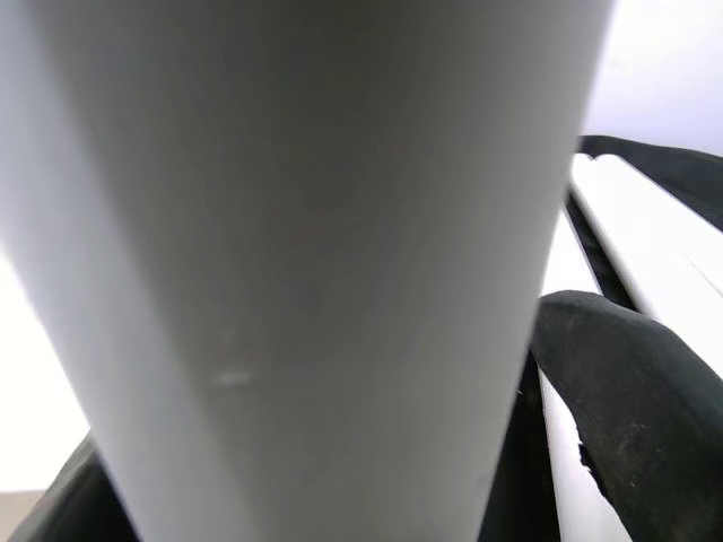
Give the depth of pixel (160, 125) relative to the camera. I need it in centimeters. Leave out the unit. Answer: 5.1
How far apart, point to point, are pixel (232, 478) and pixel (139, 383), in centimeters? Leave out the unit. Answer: 1.8
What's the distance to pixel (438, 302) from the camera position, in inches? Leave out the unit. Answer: 2.7
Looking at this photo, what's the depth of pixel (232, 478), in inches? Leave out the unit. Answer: 2.5
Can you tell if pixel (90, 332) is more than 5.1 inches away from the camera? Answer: no
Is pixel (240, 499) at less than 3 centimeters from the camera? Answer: no
